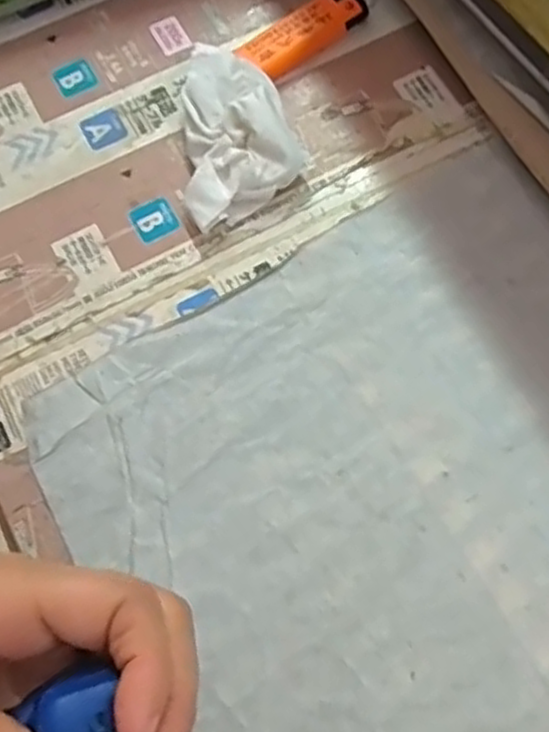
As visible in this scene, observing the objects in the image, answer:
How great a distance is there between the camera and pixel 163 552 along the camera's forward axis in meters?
0.312

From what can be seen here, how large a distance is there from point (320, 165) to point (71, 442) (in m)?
0.178

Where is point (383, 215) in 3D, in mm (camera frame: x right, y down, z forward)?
(53, -73, 356)

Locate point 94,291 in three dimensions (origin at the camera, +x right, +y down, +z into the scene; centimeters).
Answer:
(-8.4, -3.5, 35.1)

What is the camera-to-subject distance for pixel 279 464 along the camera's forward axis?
1.051 ft

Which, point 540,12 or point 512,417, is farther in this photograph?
point 540,12

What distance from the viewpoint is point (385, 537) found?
0.308 meters

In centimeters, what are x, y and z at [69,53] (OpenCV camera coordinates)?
(-10.8, -16.7, 39.4)

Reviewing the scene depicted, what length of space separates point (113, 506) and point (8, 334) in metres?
0.095

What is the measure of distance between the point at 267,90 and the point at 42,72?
12.2cm

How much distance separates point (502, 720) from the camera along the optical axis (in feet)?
0.935

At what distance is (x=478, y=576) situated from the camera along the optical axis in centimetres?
30.2

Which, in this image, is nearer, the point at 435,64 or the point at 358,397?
the point at 358,397

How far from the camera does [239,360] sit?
1.101ft

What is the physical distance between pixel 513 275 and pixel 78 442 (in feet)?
0.696

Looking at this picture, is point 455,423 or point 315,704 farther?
point 455,423

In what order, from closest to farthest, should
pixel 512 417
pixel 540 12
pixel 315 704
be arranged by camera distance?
pixel 315 704, pixel 512 417, pixel 540 12

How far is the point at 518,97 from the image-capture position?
34.8 cm

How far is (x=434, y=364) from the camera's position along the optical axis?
1.088ft

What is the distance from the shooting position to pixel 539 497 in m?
0.309

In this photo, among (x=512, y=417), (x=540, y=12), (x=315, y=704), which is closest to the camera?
(x=315, y=704)

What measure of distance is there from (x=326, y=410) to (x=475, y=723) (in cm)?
13.6

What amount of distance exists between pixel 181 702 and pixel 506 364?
20.4 cm
